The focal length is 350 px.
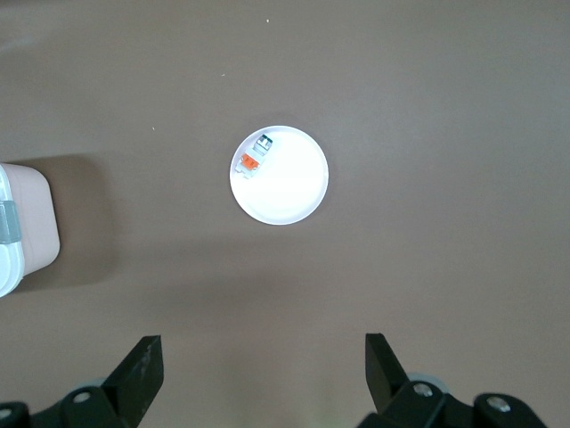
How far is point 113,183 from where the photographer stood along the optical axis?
0.671 m

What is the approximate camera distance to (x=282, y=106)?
65.1 cm

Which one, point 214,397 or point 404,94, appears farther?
point 214,397

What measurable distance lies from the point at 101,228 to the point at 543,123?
876mm

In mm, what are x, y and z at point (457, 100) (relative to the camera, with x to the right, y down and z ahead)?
(320, -217, 644)

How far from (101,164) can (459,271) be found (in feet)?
2.403

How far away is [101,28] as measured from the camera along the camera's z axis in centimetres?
64.3

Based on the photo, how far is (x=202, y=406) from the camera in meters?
0.712

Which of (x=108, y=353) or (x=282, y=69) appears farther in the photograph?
(x=108, y=353)

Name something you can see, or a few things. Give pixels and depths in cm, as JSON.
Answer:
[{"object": "pink plate", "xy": [294, 192], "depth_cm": 66.2}]

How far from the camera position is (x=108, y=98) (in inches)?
25.82

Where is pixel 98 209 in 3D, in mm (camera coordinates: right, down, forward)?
(-373, -12, 677)

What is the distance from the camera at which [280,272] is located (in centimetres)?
68.2

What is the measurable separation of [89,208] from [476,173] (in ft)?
2.480

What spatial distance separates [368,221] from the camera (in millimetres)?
669

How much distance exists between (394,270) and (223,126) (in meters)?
0.434

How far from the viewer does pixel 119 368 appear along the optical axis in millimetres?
120
